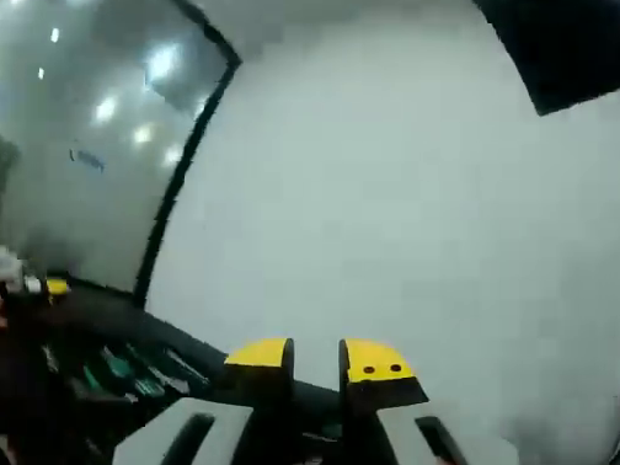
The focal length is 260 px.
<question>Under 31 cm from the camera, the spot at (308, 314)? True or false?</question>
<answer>False</answer>
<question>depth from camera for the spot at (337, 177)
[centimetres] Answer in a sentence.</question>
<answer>I'd say 81.3 cm.</answer>
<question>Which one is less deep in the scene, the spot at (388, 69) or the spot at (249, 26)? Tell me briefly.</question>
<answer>Closer: the spot at (388, 69)</answer>
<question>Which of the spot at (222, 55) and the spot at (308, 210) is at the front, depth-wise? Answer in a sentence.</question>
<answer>The spot at (308, 210) sits closer.</answer>
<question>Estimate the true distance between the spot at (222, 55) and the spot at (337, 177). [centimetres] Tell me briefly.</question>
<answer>120.6 cm</answer>
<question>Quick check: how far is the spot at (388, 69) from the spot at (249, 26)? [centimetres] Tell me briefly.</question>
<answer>~91.1 cm</answer>
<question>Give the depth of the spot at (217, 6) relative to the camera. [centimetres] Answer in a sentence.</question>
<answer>The camera is 99.1 cm from the spot at (217, 6).</answer>
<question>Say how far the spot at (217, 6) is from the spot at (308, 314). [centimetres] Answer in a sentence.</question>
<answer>I'd say 162.6 cm.</answer>
